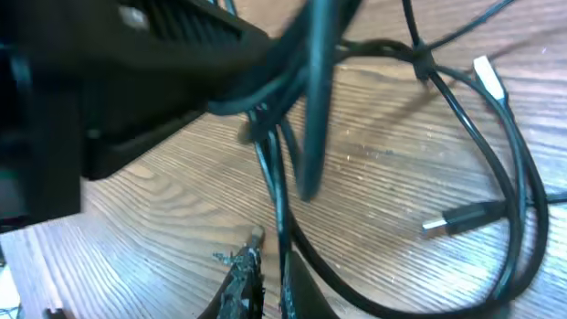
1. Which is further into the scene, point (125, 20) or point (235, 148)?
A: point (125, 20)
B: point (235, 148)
B
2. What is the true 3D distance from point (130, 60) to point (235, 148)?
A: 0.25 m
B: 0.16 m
A
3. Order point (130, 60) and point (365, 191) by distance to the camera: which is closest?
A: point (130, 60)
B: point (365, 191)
A
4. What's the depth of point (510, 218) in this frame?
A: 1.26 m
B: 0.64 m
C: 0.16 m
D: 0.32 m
C
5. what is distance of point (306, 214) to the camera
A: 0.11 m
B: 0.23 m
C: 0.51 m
B
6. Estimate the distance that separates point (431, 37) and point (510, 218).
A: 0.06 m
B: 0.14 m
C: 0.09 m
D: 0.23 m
B
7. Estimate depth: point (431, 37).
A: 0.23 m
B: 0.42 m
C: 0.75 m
A
